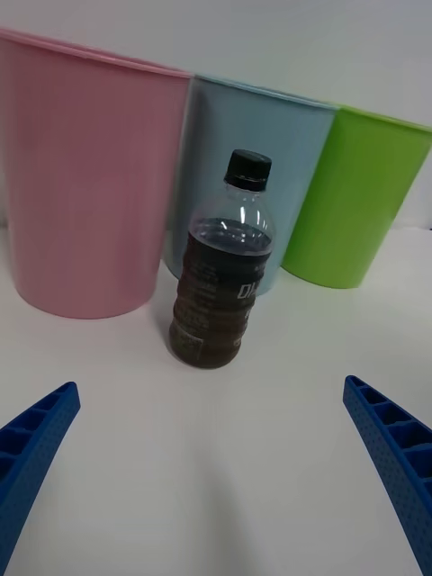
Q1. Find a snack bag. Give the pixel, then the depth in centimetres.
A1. Snack bag not found.

Q2. Can the camera see the green bin right now? Reply YES or NO.
A2. YES.

Q3. Locate the light blue bin and estimate the distance from the camera (centimetres).
A3. <292, 139>, 33.5cm

Q4. Tell me how far into the scene the surface at <172, 146> sits, measured from the camera.
A4. 30.7cm.

Q5. From the camera's point of view, which is nearer: the surface at <319, 48> or the surface at <191, 380>?
A5. The surface at <191, 380>.

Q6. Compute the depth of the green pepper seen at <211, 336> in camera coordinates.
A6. Green pepper not visible.

